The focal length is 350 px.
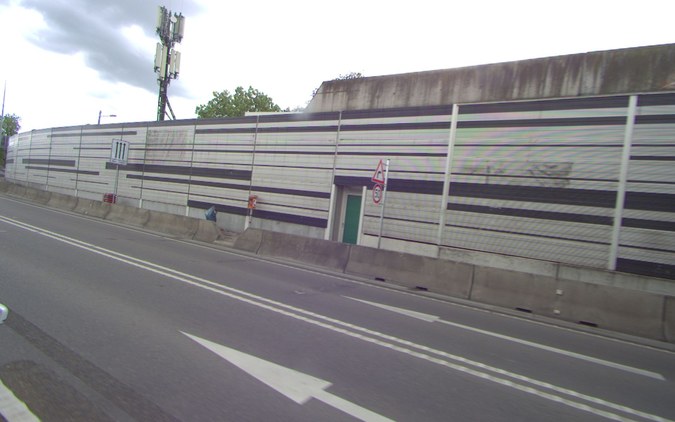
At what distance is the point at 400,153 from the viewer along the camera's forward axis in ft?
36.7

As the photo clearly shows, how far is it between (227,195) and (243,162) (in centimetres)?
162

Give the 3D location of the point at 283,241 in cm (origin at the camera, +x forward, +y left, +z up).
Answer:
(1172, 179, -100)

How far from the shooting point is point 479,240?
9.83m

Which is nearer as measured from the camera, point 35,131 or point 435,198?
point 435,198

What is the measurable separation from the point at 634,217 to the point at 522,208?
231 centimetres

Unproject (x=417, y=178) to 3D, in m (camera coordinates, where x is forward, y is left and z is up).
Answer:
(10.82, -2.46, 0.97)

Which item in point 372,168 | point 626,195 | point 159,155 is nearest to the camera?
point 626,195

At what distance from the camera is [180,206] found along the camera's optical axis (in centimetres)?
1695

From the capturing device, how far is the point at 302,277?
8.73 metres

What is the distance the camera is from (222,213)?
1537 cm

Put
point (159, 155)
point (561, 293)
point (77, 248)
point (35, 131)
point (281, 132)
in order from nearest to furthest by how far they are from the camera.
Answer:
point (561, 293), point (77, 248), point (281, 132), point (159, 155), point (35, 131)

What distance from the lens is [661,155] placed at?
7954 mm

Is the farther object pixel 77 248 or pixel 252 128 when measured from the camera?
pixel 252 128

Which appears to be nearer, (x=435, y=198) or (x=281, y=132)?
(x=435, y=198)

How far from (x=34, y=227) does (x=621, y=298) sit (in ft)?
54.6

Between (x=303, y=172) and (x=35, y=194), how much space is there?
2061 cm

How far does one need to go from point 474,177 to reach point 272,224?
25.0 feet

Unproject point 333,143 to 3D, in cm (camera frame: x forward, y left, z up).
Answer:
(1253, 14, 230)

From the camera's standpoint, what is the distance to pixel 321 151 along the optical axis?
1277 centimetres

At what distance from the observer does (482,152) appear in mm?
9922

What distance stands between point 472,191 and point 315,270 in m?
4.99

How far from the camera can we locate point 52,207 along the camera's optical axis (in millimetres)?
20763
